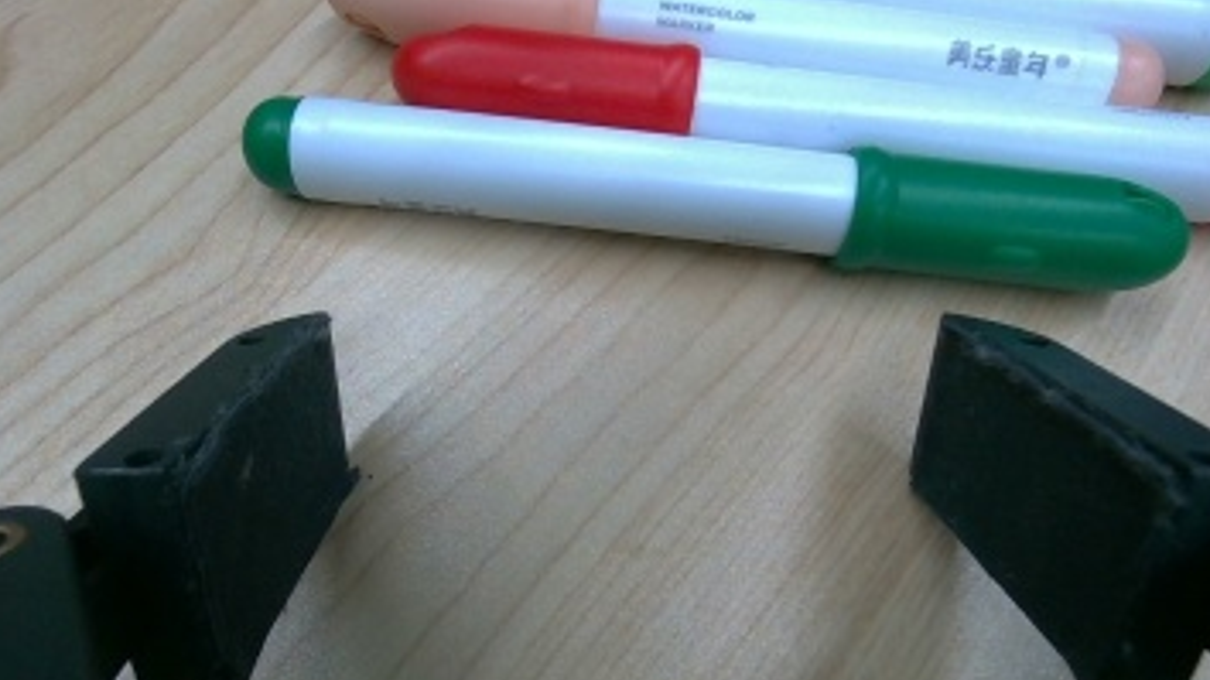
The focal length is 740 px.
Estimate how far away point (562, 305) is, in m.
0.111
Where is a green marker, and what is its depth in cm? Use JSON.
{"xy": [1078, 234], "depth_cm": 10.0}
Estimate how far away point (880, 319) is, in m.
0.111
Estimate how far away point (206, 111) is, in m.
0.127
